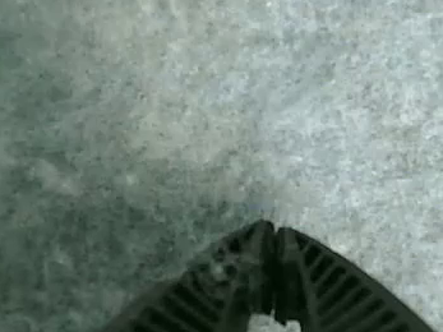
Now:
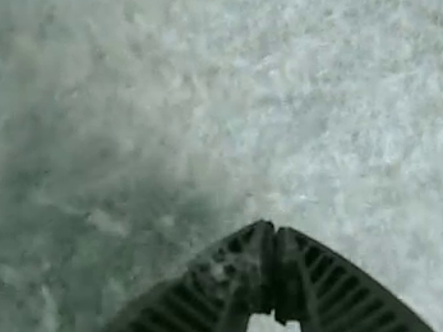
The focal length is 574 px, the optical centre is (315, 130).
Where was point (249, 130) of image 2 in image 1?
[237, 74]
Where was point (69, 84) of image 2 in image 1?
[16, 4]
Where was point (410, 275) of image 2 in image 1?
[425, 261]
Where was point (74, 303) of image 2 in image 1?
[8, 274]
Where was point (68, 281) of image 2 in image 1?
[2, 246]
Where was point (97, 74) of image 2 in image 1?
out of view
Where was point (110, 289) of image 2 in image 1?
[54, 259]
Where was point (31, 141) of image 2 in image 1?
out of view
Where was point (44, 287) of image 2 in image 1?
out of view
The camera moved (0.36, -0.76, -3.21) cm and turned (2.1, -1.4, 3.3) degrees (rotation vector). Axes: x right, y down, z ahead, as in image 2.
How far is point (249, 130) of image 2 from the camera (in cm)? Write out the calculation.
In image 1: (237, 74)
Lens distortion: small
Corrected for the turn = (237, 74) rotated by (-2.1, 1.4, -3.3) degrees = (249, 99)
Disparity in y = 99 - 130 = -31 px
Pixels from centre = 99 - 130 = -31 px
Depth = (focal length * move down - pixels from centre * move ahead) / disparity = (574 * (-0.76) - (-31) * (-3.21)) / (-31) = (-436.24 - 99.51) / (-31) = -535.75 / (-31) = 17.3 cm
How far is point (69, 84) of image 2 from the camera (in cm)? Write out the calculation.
In image 1: (16, 4)
Lens distortion: small
Corrected for the turn = (16, 4) rotated by (-2.1, 1.4, -3.3) degrees = (30, 44)
Disparity in y = 44 - 84 = -40 px
Pixels from centre = 44 - 130 = -86 px
Depth = (focal length * move down - pixels from centre * move ahead) / disparity = (574 * (-0.76) - (-86) * (-3.21)) / (-40) = (-436.24 - 276.06) / (-40) = -712.3 / (-40) = 17.8 cm
